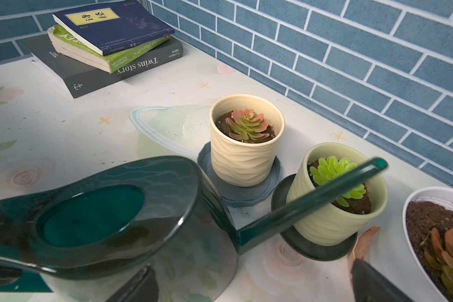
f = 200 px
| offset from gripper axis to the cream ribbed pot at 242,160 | 1.1 centimeters to the left, 3.5 centimeters down |
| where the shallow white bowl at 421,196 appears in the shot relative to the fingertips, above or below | above |
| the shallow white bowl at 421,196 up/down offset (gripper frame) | 4.6 centimeters down |
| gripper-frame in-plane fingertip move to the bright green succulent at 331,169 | 10.0 centimeters to the right, 3.7 centimeters down |
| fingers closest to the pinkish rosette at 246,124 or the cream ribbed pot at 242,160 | the cream ribbed pot |
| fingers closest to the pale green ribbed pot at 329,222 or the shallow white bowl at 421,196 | the pale green ribbed pot |
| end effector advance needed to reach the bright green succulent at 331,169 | 15.5 centimeters |
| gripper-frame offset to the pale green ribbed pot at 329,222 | 9.0 centimeters to the right, 7.8 centimeters down, 11.3 centimeters forward |
